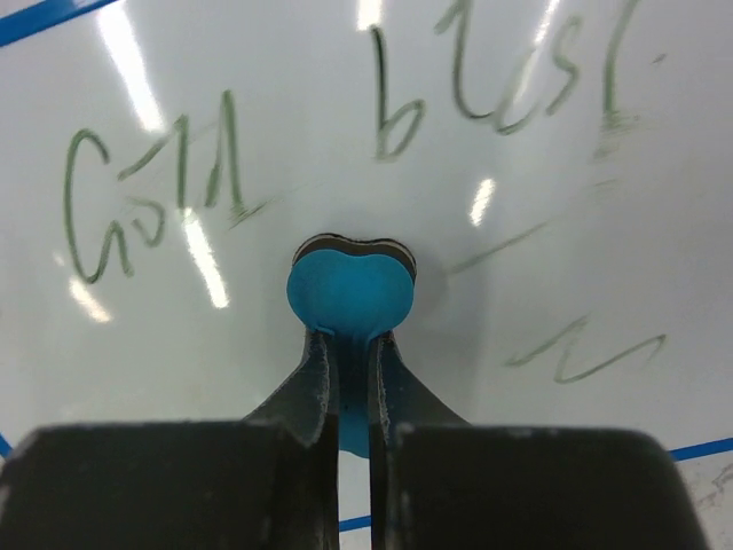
When you look at this picture and think about how far things are from the camera, which would you say is nearer, the blue eraser seen at x=349, y=293 or the point at x=656, y=375?
Answer: the blue eraser seen at x=349, y=293
How far away from the viewer does the whiteboard seen at x=514, y=172 sit?
Answer: roughly 0.140 meters
Tell me which of the point at x=337, y=132 and the point at x=155, y=392 is more distant from the lens.
Answer: the point at x=155, y=392
Which is the more faraway one, the green writing seen at x=182, y=160 or the point at x=645, y=409?
Answer: the point at x=645, y=409
Could you tell me how far apart the whiteboard seen at x=514, y=172 and the green writing seen at x=182, y=160 really are?
Answer: roughly 0.104 meters
Distance, the blue eraser seen at x=349, y=293 to the point at x=656, y=375?
Answer: roughly 0.128 meters
At what distance from the camera does the point at x=720, y=253 appear?
Answer: roughly 0.148 meters
